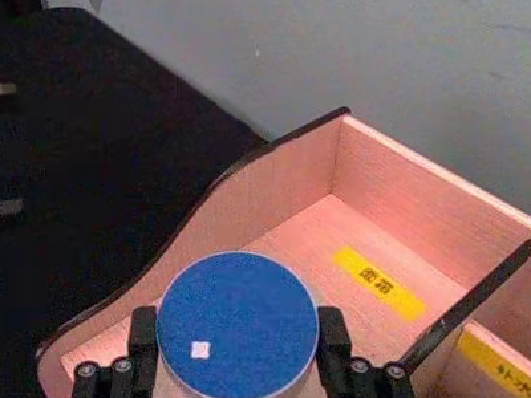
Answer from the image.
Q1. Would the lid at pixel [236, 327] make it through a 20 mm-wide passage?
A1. No

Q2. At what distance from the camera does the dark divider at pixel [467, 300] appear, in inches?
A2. Depth: 7.4 in.

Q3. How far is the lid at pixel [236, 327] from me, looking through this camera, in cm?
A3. It's about 14.9 cm away.

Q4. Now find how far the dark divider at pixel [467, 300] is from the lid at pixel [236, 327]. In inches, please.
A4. Estimated: 3.7 in.

